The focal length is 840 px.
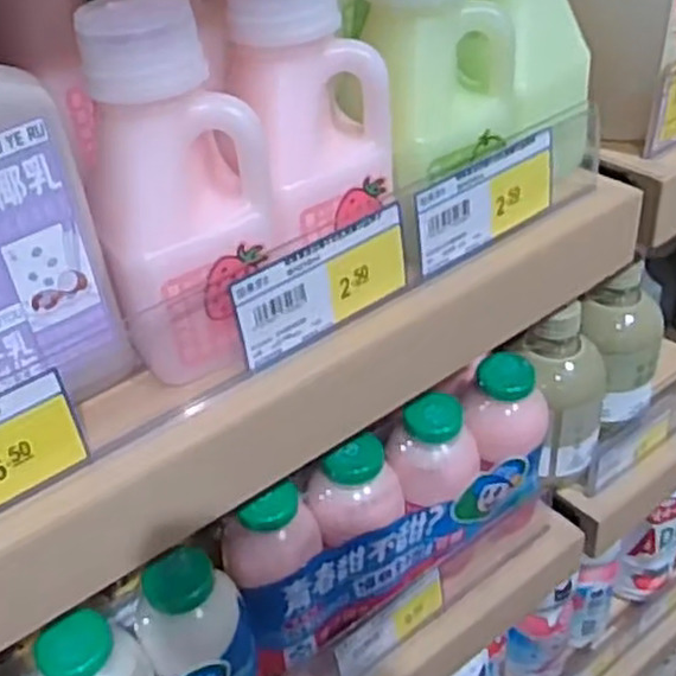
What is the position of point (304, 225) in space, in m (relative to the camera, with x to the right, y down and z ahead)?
(-0.013, -0.043, 0.317)

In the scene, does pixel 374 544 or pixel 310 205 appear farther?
pixel 374 544

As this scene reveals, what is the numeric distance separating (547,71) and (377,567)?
27.3 cm

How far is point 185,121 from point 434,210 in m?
0.12

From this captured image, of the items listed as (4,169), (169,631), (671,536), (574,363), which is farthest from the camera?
(671,536)

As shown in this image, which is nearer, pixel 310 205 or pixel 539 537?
pixel 310 205

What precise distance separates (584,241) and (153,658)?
28.2cm

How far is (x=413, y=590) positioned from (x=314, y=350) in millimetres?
221

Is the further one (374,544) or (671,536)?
(671,536)

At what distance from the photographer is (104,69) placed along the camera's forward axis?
258 mm

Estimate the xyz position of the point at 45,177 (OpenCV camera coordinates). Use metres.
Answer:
(-0.094, -0.051, 0.263)

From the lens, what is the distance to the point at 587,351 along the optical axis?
1.786 feet

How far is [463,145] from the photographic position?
0.34 m

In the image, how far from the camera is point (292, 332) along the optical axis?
1.048ft

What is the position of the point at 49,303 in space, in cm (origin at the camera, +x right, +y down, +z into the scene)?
(-9.9, -1.2, 28.2)

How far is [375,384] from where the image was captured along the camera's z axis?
0.35m

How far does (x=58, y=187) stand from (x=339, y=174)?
0.11 m

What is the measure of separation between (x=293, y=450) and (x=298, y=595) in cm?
14.6

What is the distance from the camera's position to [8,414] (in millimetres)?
257

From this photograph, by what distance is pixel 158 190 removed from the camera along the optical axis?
0.28 metres

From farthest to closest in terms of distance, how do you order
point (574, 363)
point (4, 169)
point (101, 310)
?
1. point (574, 363)
2. point (101, 310)
3. point (4, 169)

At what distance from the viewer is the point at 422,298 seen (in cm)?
35.9

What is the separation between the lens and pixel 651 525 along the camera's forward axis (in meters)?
0.79
